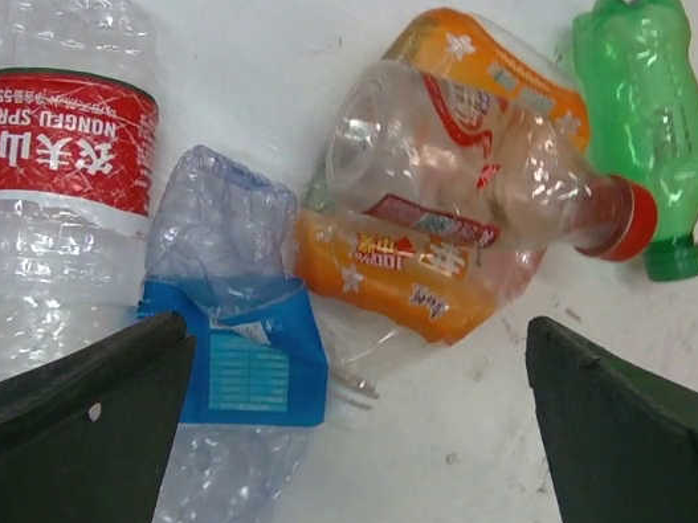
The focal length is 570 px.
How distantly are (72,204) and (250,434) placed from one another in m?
0.124

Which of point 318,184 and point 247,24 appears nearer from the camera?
point 318,184

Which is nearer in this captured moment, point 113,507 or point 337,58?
point 113,507

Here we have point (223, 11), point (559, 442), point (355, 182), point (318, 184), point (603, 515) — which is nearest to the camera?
point (603, 515)

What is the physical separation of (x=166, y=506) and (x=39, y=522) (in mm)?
190

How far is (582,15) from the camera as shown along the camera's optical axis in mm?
317

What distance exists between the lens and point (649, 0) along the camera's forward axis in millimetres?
290

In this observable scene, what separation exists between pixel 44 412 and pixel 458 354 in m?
0.248

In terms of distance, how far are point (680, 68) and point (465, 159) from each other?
0.540 ft

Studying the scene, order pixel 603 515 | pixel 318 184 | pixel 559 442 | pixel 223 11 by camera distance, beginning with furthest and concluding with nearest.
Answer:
1. pixel 223 11
2. pixel 318 184
3. pixel 559 442
4. pixel 603 515

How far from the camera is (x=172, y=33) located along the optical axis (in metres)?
0.277

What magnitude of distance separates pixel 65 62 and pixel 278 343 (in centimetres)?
13.5

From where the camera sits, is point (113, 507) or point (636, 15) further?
point (636, 15)

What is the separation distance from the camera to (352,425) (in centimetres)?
29.0

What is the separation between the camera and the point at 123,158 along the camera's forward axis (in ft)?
0.734

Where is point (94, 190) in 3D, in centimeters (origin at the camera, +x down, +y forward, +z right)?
(-2.7, 21.8, -9.5)

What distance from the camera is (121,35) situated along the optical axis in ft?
0.754

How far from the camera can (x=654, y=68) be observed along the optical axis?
28.8 cm

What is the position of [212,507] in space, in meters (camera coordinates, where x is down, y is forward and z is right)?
(0.112, 0.263, -0.062)

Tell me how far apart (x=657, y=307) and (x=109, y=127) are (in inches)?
12.59

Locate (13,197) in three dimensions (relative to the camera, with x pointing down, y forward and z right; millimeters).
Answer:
(-23, 211, -121)

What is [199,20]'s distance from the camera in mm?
281

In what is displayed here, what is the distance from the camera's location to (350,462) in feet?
0.950
